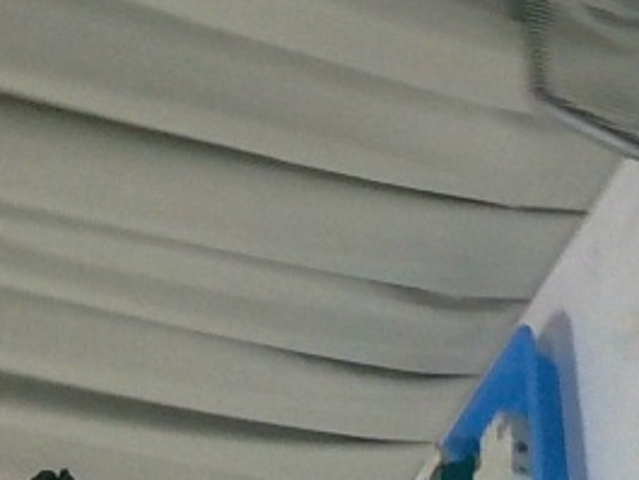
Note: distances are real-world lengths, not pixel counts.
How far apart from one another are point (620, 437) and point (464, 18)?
281 mm

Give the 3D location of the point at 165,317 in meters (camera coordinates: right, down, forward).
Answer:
(-0.130, 0.065, 0.814)

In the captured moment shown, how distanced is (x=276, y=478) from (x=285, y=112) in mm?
492

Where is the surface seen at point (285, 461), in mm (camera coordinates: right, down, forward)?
(-34, 229, 986)

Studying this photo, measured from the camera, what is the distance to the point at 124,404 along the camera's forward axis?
90.4 cm

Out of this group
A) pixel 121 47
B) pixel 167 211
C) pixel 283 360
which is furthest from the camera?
pixel 283 360

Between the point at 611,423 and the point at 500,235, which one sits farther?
the point at 500,235

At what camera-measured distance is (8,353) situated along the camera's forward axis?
84.8 cm

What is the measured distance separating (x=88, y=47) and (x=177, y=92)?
2.52 inches

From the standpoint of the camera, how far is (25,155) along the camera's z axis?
67.9cm

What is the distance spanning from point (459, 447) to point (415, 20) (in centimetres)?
41.2

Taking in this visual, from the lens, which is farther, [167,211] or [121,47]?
[167,211]

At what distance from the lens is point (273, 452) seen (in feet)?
3.180

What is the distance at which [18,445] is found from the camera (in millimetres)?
953

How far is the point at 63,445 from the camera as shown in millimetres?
954

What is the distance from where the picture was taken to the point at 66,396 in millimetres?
896

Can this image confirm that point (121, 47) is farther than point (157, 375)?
No

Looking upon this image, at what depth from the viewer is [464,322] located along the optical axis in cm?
83.1

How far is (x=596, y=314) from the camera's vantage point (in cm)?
67.5

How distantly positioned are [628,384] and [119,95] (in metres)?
0.381

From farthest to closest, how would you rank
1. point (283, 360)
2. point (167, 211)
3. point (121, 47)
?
point (283, 360)
point (167, 211)
point (121, 47)

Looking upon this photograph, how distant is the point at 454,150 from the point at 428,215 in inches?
2.74

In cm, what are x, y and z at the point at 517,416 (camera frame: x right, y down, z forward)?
(14.8, 13.2, 71.1)
